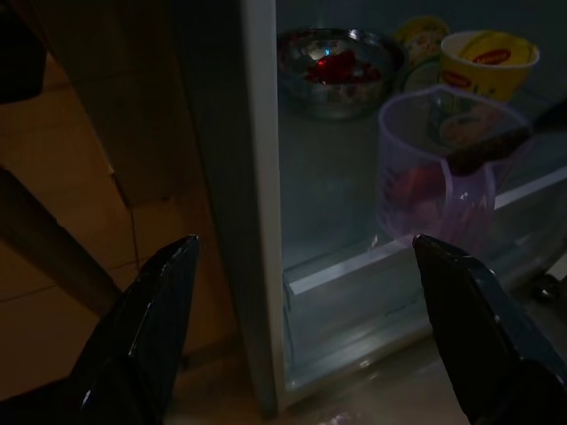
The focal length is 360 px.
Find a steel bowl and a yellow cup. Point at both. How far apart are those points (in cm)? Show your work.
Steel bowl: at (302, 48), depth ~ 48.3 cm
Yellow cup: at (477, 49), depth ~ 39.1 cm
Offset across the image ~ 19.2 cm
Depth offset = 48.3 - 39.1 = 9.2 cm
Total distance = sqrt(offset across the image**2 + depth offset**2) = sqrt(19.2**2 + 9.2**2) = 21.3 cm
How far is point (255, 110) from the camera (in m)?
0.148
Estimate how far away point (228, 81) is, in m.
0.148
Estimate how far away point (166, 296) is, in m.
0.082
